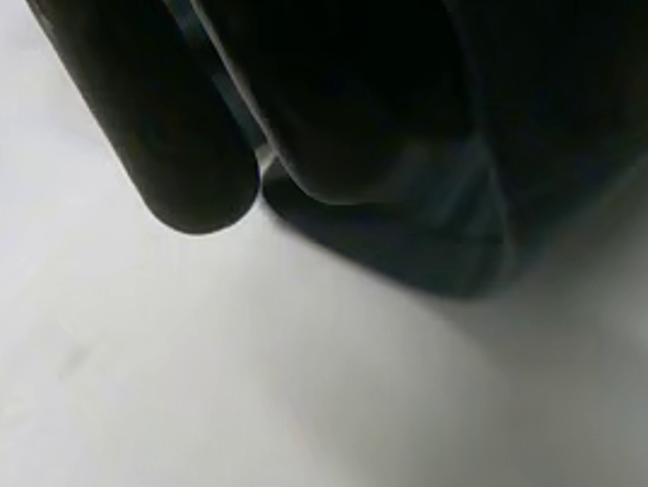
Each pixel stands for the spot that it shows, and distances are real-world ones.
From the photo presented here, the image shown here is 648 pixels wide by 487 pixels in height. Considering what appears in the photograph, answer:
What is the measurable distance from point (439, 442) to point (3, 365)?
180 millimetres

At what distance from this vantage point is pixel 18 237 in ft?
1.308

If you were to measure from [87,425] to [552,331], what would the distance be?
15.6 centimetres

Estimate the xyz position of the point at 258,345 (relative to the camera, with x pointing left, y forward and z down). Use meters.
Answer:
(0.019, 0.298, 0.031)

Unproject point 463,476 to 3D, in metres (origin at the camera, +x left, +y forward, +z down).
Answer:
(-0.036, 0.242, 0.060)

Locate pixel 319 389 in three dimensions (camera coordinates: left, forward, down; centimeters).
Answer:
(0.1, 27.8, 4.2)

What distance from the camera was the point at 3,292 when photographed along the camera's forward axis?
38.2cm

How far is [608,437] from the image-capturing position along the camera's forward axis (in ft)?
0.748

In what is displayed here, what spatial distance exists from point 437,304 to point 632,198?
63mm

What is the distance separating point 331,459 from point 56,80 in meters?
0.266

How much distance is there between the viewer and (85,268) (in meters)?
0.362

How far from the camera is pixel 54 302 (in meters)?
0.361

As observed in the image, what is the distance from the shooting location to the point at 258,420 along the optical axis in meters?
0.284

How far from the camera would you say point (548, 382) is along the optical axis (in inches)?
9.64

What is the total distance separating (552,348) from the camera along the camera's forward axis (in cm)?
24.9

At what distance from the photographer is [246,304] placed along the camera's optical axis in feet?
1.013
